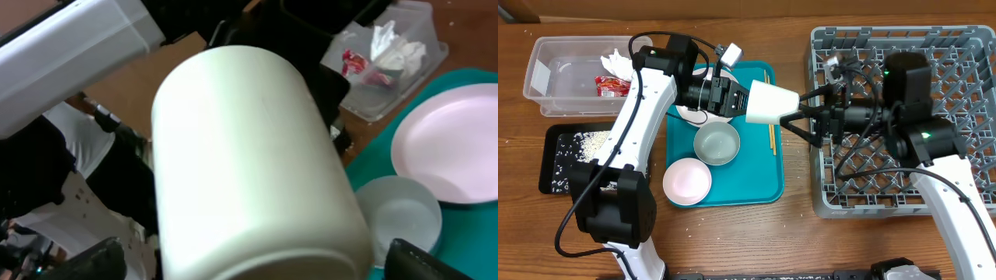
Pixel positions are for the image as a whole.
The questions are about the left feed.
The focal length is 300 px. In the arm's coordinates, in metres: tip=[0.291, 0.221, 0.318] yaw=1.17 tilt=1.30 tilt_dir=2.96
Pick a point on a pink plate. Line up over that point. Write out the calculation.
Pink plate: pixel (468, 142)
Going straight down, the gripper lands at: (253, 254)
Gap right in the image ≈ 0.119 m
Gap up in the image ≈ 0.248 m
Image right, in the arm's axes = (cos(yaw), sin(yaw)) = (cos(1.17), sin(1.17)) = (0.390, 0.921)
Image up, in the arm's axes = (-sin(yaw), cos(yaw)) = (-0.921, 0.390)
Move = gap right * image right + gap up * image up = 0.119 * (0.390, 0.921) + 0.248 * (-0.921, 0.390) = (-0.182, 0.206) m
New position = tip + move = (0.291, 0.221) + (-0.182, 0.206) = (0.109, 0.427) m
Length of the move = sqrt((-0.182)^2 + 0.206^2) = 0.275 m
Lined up already (within 0.02 m)? 0.275 >= 0.02, so no
